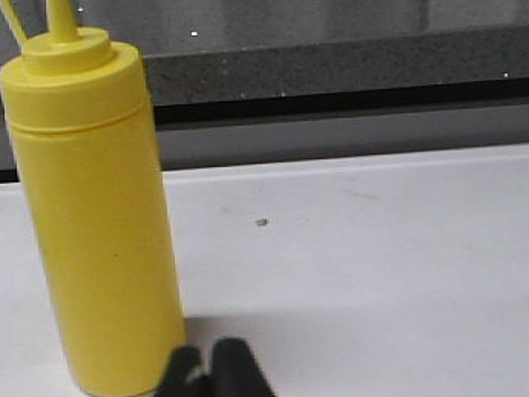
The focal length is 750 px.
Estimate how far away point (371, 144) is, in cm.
59.2
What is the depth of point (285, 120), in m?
0.585
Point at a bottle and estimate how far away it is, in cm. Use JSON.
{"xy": [75, 92], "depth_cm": 29.8}
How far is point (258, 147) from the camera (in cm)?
59.6
